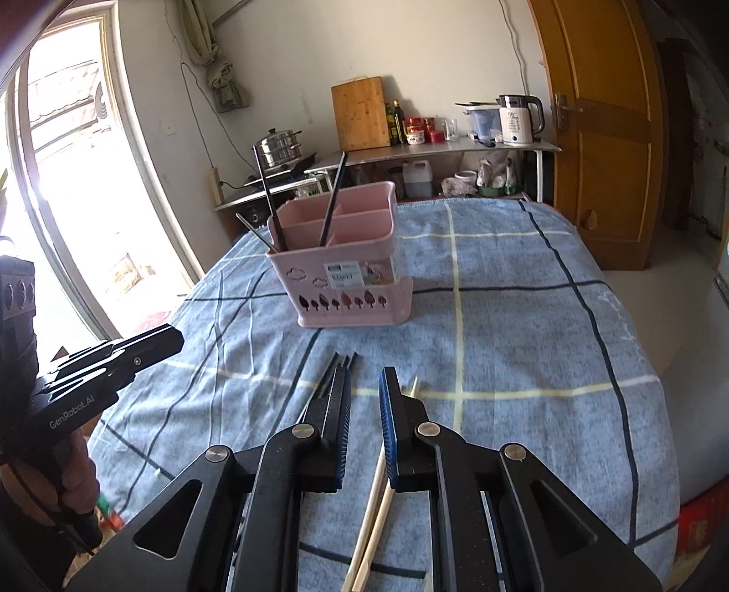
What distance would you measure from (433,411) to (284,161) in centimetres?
152.6

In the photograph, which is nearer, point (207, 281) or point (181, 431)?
point (181, 431)

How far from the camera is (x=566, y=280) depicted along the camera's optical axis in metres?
0.301

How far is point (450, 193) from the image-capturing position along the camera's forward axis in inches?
55.64

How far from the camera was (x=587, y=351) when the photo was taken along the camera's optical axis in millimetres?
216

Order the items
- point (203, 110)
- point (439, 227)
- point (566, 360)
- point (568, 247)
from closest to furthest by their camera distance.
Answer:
point (566, 360) → point (568, 247) → point (439, 227) → point (203, 110)

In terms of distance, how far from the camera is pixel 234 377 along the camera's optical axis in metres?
0.315

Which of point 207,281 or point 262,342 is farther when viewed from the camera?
point 207,281

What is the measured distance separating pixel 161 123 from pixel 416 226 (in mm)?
1531

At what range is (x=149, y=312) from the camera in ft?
7.288

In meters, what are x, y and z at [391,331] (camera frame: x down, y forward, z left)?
(0.030, 0.319, -0.033)

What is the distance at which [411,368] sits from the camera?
0.272m

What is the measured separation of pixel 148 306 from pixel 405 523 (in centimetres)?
320.5

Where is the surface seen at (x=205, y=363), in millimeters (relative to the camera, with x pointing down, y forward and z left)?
(82, 351, 225)

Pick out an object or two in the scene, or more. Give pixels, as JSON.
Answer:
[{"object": "bright window", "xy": [59, 173]}]

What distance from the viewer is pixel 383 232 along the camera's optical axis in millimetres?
304

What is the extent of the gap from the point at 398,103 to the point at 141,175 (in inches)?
57.52

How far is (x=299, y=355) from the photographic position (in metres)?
0.323
